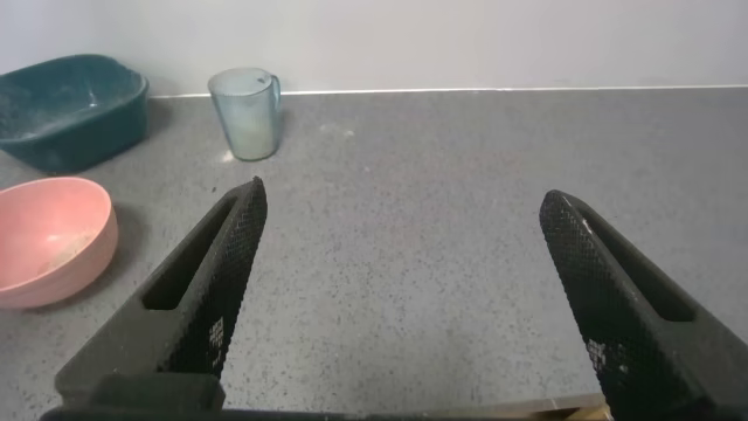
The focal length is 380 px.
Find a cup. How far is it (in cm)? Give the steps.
Pixel: (246, 88)
Opposite edges: (238, 67), (267, 156)
Apparent size = √((267 − 238)² + (156 − 67)²) = 94 px
True size ≈ 12.8 cm
Distance from the camera = focal length × true size ÷ apparent size = 380 × 12.8 ÷ 94 = 51.7 cm
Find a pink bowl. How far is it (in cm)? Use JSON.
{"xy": [59, 220], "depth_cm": 41.9}
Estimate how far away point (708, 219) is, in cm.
50.0
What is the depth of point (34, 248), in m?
0.407
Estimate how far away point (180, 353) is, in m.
0.070
